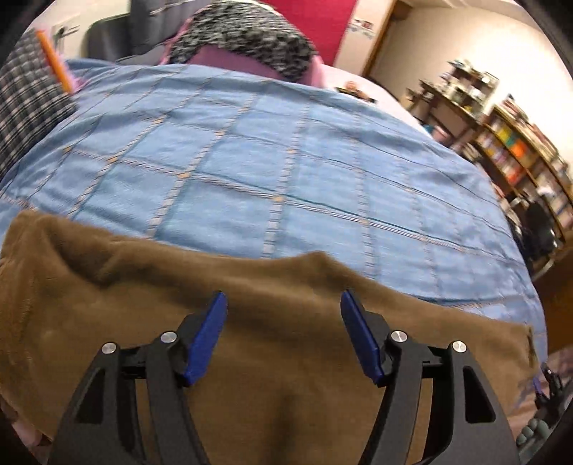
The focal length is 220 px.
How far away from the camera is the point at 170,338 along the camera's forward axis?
0.069 m

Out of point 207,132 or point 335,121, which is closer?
point 207,132

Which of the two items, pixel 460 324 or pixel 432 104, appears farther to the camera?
pixel 432 104

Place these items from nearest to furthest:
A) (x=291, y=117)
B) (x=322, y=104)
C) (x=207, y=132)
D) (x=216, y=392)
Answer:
1. (x=216, y=392)
2. (x=207, y=132)
3. (x=291, y=117)
4. (x=322, y=104)

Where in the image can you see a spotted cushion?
(244, 39)

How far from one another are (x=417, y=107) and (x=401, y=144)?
329.3 cm

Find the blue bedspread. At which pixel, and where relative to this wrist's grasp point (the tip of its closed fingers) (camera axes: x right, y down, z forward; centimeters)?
[287,172], offset (0.6, -13.5, 20.3)

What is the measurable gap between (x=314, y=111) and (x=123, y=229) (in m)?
0.488

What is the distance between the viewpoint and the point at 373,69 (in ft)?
14.047

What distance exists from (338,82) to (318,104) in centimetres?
145.1

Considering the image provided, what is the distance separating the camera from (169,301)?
16.7cm

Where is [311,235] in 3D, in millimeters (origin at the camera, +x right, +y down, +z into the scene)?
(35, -1, 273)

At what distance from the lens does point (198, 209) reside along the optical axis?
0.251 meters

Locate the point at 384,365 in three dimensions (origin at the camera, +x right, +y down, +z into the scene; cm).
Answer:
(3.6, 4.6, 6.2)

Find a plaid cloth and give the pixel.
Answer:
(25,93)

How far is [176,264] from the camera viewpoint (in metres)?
0.175

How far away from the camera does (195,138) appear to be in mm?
325

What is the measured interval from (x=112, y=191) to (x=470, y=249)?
67.5 cm

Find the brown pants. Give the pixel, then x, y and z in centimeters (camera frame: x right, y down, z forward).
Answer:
(143,304), at (-12.4, 6.1, 16.0)

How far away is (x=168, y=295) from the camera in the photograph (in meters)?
0.168

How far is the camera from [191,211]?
247mm
